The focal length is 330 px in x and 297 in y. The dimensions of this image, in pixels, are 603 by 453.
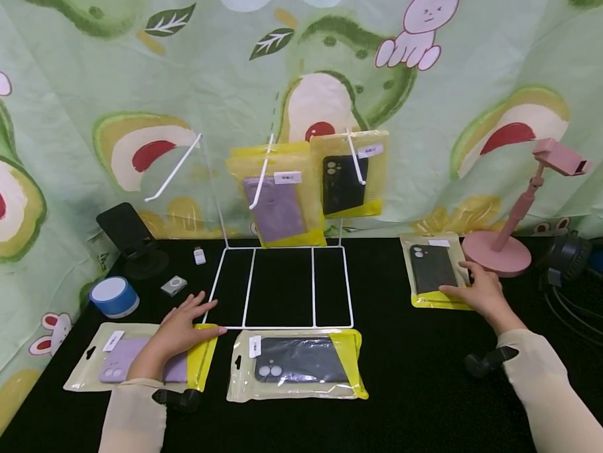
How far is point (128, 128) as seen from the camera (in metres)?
0.51

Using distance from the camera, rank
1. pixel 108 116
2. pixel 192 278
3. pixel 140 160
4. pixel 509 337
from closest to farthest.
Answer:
pixel 509 337 → pixel 108 116 → pixel 140 160 → pixel 192 278

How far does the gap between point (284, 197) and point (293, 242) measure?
0.351 ft

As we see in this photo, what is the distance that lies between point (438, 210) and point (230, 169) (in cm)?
41.4

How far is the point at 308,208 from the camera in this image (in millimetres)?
508

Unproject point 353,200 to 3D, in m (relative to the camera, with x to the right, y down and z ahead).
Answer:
(0.122, -0.069, 0.765)

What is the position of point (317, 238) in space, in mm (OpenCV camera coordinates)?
(26, 22, 550)

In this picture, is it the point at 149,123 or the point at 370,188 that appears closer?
the point at 149,123

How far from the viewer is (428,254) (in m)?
0.65

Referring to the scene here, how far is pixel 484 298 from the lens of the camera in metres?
0.50

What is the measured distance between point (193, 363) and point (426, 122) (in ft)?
1.79

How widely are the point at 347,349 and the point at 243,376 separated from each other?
16.1 centimetres

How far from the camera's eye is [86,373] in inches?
19.61

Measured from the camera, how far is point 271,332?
53.7cm

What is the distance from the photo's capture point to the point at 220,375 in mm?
482

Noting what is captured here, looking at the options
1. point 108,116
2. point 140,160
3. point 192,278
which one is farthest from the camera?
point 192,278

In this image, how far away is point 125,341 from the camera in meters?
0.54

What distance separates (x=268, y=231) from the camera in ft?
1.81

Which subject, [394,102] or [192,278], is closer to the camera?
[394,102]

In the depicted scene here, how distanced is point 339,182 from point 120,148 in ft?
1.44

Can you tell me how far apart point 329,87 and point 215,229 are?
1.262 ft

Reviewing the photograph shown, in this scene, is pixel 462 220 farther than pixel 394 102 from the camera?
Yes

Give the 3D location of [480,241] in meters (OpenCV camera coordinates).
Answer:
(0.366, 0.033, 0.663)
